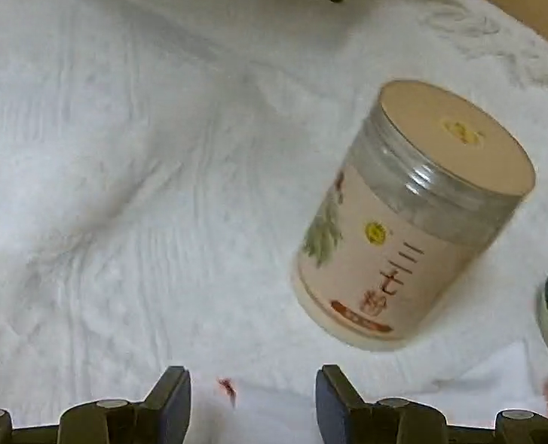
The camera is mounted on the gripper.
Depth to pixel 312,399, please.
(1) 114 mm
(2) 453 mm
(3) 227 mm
3
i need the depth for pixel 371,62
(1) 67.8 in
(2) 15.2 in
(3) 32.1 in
2
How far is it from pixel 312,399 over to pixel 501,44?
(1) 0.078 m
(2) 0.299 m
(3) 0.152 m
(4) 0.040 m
2
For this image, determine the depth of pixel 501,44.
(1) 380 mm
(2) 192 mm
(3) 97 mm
1
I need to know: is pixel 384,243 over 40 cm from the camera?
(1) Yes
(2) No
2
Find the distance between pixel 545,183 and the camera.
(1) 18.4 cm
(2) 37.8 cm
2
